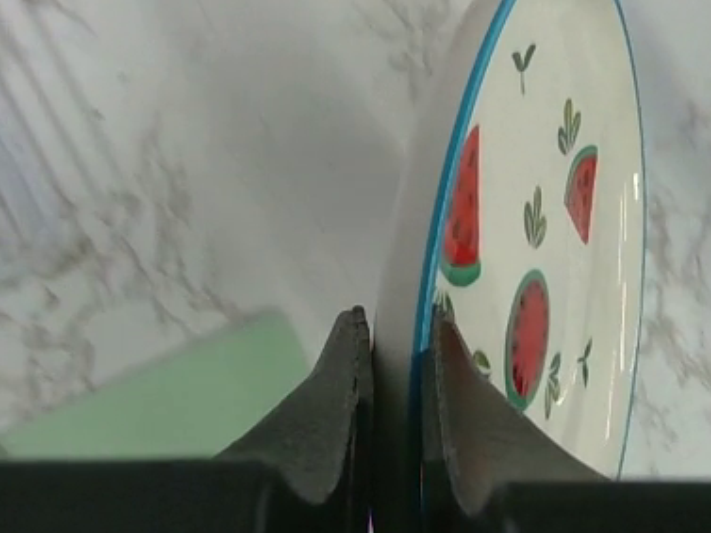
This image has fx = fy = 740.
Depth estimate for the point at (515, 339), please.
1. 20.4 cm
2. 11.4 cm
1
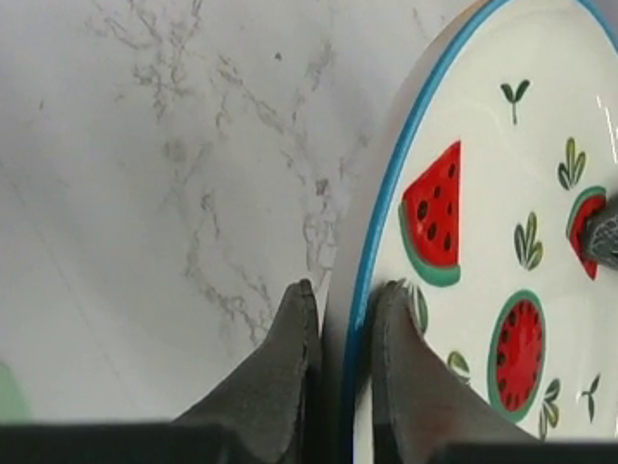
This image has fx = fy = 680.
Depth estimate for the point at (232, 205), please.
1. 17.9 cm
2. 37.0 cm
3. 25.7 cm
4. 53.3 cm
2
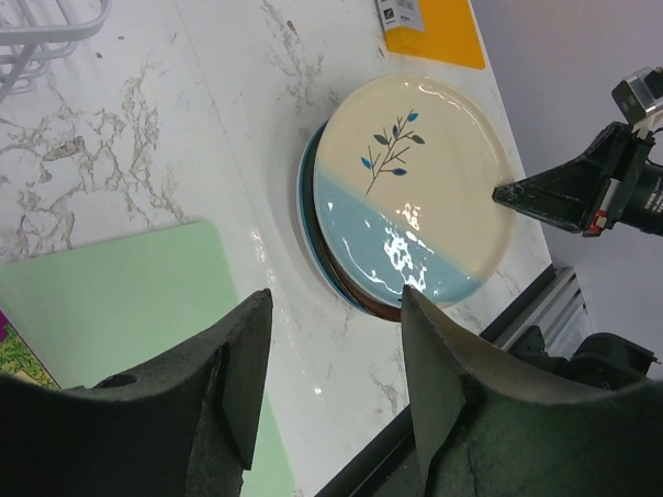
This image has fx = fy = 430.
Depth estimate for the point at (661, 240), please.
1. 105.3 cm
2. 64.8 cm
2
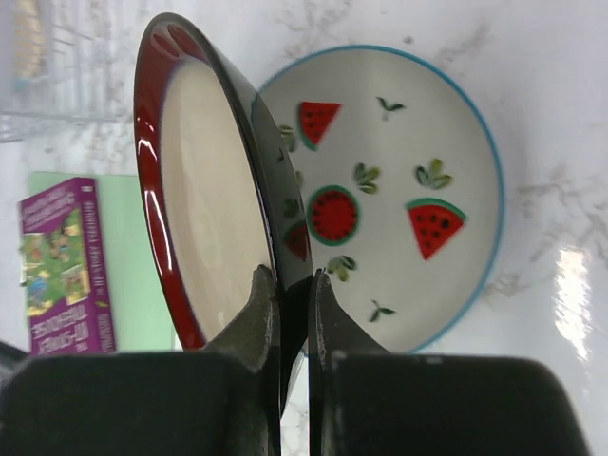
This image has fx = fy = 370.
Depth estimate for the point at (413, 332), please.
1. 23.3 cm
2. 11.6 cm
1
